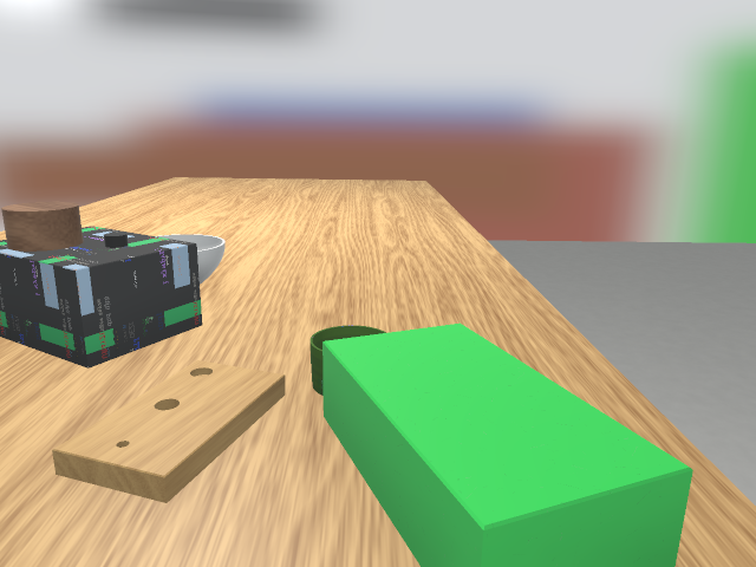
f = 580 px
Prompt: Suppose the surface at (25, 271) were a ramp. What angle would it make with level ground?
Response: 90 degrees

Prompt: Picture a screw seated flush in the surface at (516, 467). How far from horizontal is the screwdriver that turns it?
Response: 90 degrees

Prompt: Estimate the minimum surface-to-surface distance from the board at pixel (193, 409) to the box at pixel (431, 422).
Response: 2.9 cm

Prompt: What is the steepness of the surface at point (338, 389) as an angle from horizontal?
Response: 90 degrees

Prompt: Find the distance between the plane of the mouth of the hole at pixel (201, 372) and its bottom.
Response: 0.4 cm

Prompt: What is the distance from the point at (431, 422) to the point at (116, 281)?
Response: 23.3 cm

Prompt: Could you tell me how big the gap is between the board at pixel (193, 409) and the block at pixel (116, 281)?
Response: 6.5 cm

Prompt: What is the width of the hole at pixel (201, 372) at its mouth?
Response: 1.2 cm

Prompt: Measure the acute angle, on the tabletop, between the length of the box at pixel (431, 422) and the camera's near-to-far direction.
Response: 23 degrees

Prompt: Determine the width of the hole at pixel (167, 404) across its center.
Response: 1.1 cm

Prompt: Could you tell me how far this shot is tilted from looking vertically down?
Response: 74 degrees

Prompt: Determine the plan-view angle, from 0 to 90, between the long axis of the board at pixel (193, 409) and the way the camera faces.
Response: 18 degrees

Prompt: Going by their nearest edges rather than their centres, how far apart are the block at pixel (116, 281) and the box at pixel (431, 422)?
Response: 15.1 cm

